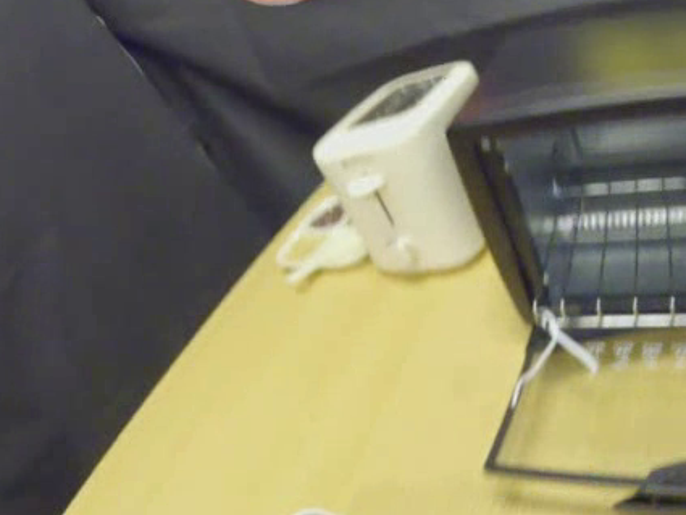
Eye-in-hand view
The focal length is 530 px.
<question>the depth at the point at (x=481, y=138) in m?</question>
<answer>0.275 m</answer>
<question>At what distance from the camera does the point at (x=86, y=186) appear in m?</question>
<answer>0.811 m</answer>
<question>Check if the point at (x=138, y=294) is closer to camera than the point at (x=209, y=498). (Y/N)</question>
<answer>N</answer>
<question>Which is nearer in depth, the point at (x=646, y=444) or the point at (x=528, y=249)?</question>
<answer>The point at (x=646, y=444)</answer>
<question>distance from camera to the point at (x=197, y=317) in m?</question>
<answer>0.927 m</answer>
